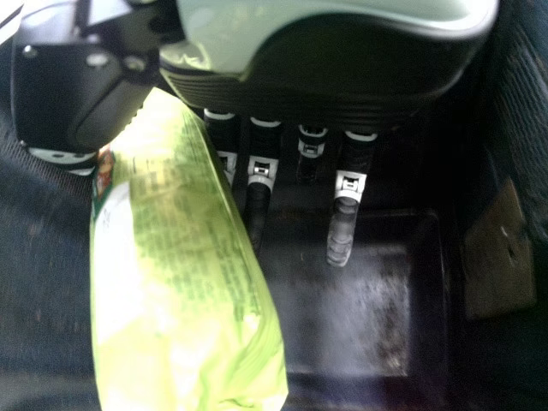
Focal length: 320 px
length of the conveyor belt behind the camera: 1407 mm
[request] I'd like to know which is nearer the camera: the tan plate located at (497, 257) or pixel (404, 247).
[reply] tan plate located at (497, 257)
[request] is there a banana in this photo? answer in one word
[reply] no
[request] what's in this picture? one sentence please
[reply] a robot hand with dark jointed fingers is above a dark bin-like space, with a shiny yellow-green packet on the left.
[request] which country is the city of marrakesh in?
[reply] marrakesh is in morocco.
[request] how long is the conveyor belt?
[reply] the conveyor belt is 1407 mm long.
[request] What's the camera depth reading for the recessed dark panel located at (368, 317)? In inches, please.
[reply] 11
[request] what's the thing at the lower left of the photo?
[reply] it's a shiny yellow-green packet.
